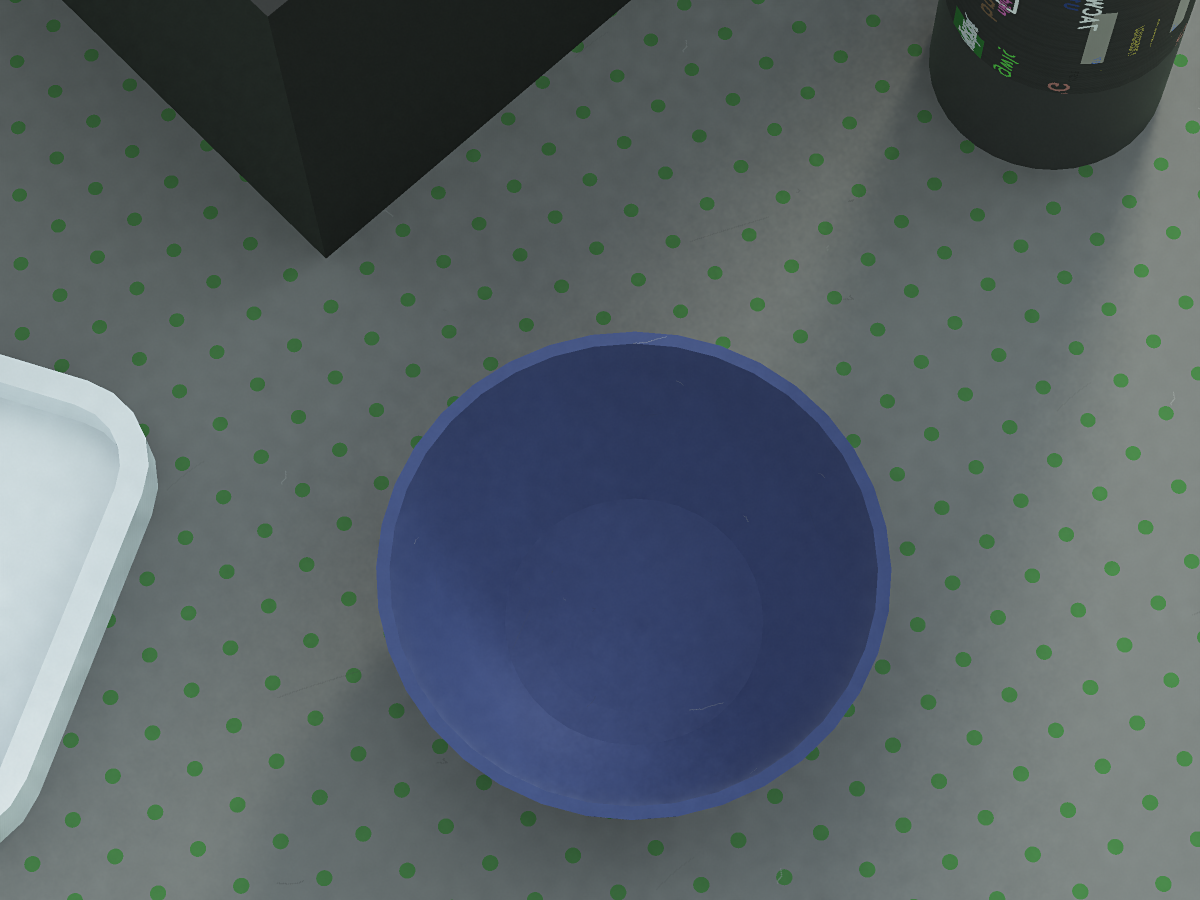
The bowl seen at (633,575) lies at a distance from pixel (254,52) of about 15 centimeters.
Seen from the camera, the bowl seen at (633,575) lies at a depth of 69 centimeters.
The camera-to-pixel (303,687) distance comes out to 68 centimeters.
